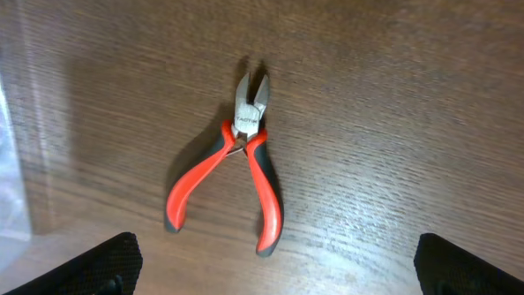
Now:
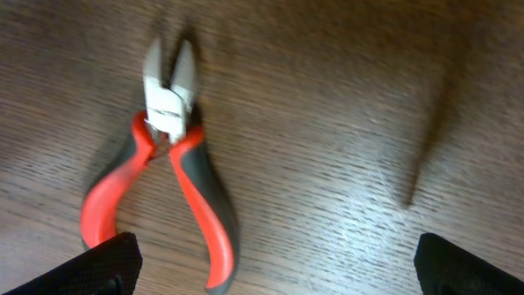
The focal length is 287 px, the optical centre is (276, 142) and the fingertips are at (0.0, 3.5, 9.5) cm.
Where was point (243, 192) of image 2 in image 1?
[288, 175]
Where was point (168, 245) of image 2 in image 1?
[225, 222]
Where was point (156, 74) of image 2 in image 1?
[244, 95]
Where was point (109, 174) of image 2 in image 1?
[195, 165]
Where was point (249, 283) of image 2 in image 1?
[284, 250]
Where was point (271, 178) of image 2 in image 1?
[308, 165]
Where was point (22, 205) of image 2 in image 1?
[111, 195]
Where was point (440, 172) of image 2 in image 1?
[420, 156]
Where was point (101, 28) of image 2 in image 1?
[203, 66]
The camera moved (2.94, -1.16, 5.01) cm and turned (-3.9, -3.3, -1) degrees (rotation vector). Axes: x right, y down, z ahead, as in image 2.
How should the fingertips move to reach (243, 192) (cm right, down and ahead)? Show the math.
Same point in image 1: (288, 175)
Lens distortion: small
Corrected for the turn = (288, 175) rotated by (3.9, 3.3, 1) degrees = (304, 156)
Parallax in x = 304 - 243 = 61 px
Pixels from centre = 304 - 276 = 28 px
Depth = (focal length * move right - pixels from centre * move ahead) / parallax = (287 * 2.94 - 28 * 5.01) / 61 = (843.78 - 140.28) / 61 = 703.5 / 61 = 11.5 cm
Right of the camera = (x - centre x) * depth / focal length = (243 - 276) * 11.5 / 287 = -1.3 cm
Down from the camera = (y - centre y) * depth / focal length = (192 - 142) * 11.5 / 287 = 2.0 cm
Offset = (right, down, depth) - fingertips = (-1.3, 2.0, 11.5) - (0.0, 3.5, 9.5) = (-1.3, -1.5, 2.0) cm
If I closed now, would that point be between the fingertips? no
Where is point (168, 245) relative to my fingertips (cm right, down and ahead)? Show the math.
Same point in image 1: (225, 222)
Lens distortion: small
Corrected for the turn = (225, 222) rotated by (3.9, 3.3, 1) degrees = (241, 200)
Parallax in x = 241 - 168 = 73 px
Pixels from centre = 241 - 276 = -35 px
Depth = (focal length * move right - pixels from centre * move ahead) / parallax = (287 * 2.94 - (-35) * 5.01) / 73 = (843.78 - (-175.35)) / 73 = 1019.13 / 73 = 14.0 cm
Right of the camera = (x - centre x) * depth / focal length = (168 - 276) * 14.0 / 287 = -5.3 cm
Down from the camera = (y - centre y) * depth / focal length = (245 - 142) * 14.0 / 287 = 5.0 cm
Offset = (right, down, depth) - fingertips = (-5.3, 5.0, 14.0) - (0.0, 3.5, 9.5) = (-5.3, 1.5, 4.5) cm
If I closed now, would that point be between the fingertips? no
